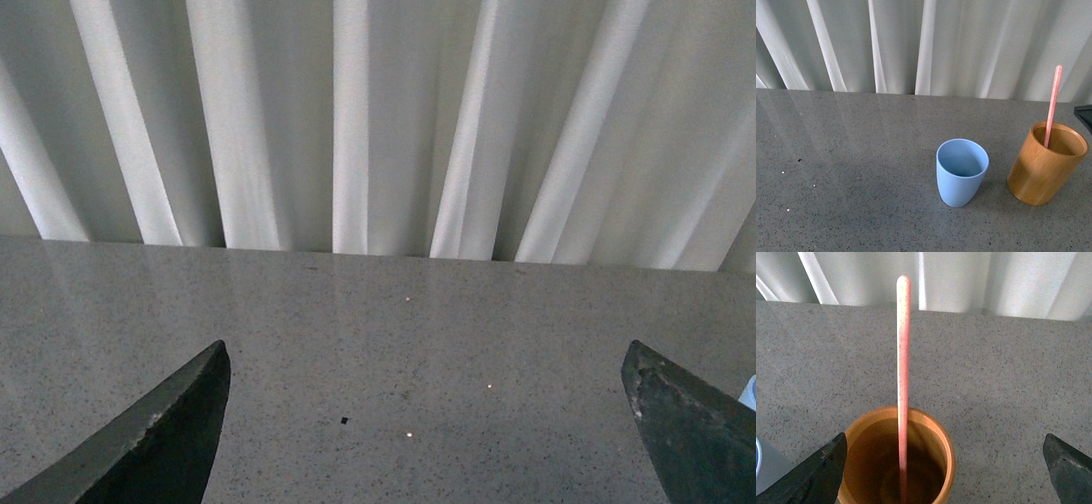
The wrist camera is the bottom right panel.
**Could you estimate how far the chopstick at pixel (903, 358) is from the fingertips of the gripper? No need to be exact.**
Approx. 6 centimeters.

